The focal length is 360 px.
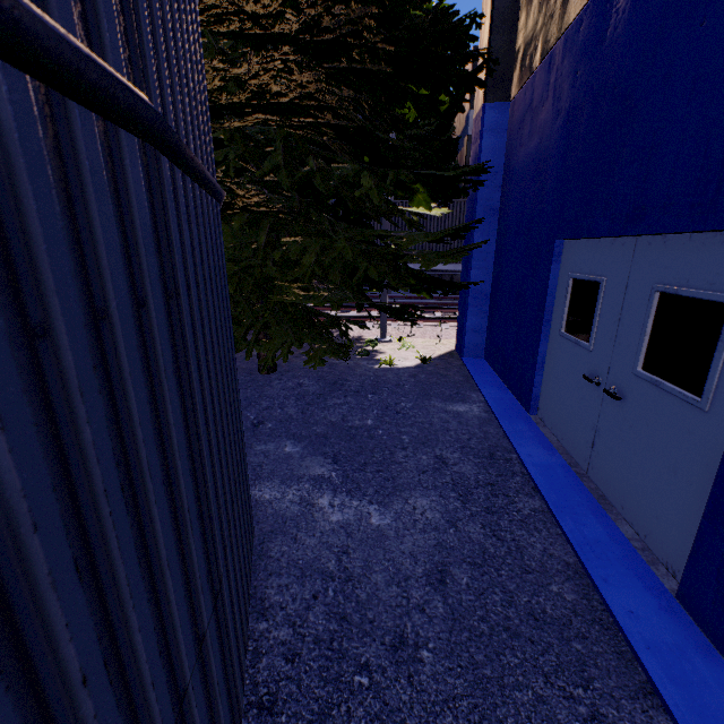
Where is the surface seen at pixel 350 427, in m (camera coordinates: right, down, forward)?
(-0.17, 0.93, 5.18)

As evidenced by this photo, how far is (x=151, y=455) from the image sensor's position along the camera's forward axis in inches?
41.2

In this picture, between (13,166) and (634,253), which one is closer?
(13,166)

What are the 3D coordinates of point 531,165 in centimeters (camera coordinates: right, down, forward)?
(264, -306, 564)

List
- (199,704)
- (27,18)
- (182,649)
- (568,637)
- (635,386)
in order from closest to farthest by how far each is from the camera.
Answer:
(27,18), (182,649), (199,704), (568,637), (635,386)

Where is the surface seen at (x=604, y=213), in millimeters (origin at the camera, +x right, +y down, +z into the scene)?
(2413, -1479, 3600)

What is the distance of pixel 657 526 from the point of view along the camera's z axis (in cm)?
292

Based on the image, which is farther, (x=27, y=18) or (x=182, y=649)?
(x=182, y=649)

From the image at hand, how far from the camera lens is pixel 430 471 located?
4148mm

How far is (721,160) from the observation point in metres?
2.31

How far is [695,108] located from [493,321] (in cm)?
510

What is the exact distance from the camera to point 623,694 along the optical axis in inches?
81.5

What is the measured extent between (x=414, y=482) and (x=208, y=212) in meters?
3.22

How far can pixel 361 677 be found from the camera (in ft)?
7.06

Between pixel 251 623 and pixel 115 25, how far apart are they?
10.0 feet

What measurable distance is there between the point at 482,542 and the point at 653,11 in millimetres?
4650

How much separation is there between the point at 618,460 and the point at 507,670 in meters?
2.21

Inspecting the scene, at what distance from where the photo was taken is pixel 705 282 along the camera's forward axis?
2.54 meters

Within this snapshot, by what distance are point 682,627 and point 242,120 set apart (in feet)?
19.6

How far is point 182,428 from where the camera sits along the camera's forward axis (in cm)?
126

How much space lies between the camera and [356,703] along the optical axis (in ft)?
6.65

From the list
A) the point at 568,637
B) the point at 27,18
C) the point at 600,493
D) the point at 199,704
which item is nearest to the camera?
the point at 27,18

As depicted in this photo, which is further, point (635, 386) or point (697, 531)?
point (635, 386)
